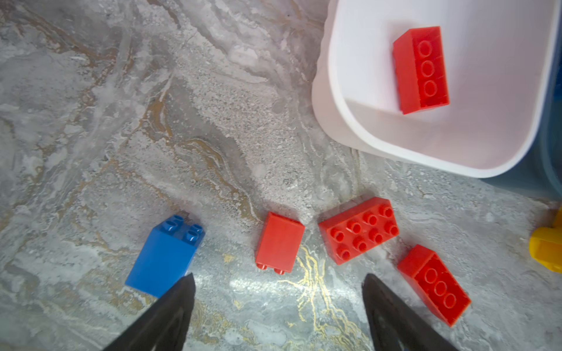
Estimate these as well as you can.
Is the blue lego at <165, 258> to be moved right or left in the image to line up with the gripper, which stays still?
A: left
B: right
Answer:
B
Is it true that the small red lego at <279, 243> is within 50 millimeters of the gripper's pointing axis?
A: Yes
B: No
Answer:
A
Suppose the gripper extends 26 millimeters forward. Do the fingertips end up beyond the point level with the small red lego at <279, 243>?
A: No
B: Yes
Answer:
A
